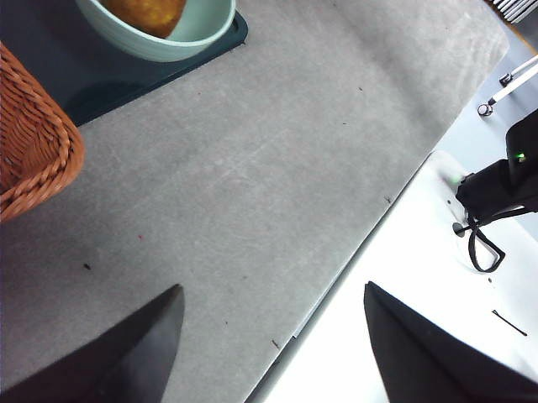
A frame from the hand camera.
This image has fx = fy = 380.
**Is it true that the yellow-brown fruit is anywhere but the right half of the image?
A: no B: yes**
B

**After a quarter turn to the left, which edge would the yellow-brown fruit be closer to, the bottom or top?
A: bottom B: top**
A

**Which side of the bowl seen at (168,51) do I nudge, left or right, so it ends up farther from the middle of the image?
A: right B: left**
A

